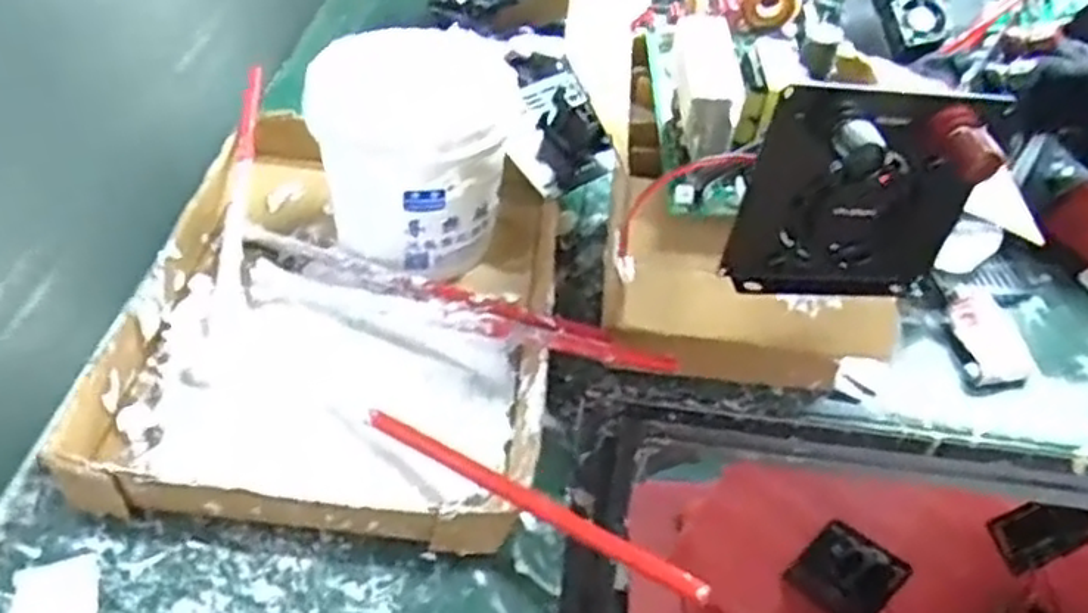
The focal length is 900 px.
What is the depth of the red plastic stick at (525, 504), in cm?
43.1
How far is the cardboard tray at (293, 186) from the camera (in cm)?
55.4
